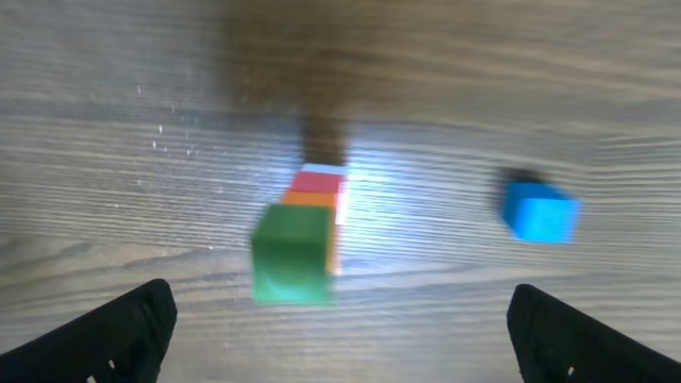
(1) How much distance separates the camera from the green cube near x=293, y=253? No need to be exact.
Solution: 11 cm
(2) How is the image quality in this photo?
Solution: The photo is somewhat blurry, with light glare reflecting off the surface.
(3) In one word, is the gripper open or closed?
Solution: Open
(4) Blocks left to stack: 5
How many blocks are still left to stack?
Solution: There are 5 blocks left to stack.
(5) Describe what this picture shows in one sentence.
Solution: A gripper's two black fingers are over a wood-grain surface with a stack of coloured blocks topped by a green one, and a separate blue block to the right.
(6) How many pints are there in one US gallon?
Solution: There are 8 pints in one US gallon.
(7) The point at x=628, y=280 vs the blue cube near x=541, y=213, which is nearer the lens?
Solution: the blue cube near x=541, y=213
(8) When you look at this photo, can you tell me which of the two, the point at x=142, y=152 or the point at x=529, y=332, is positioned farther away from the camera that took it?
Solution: the point at x=142, y=152
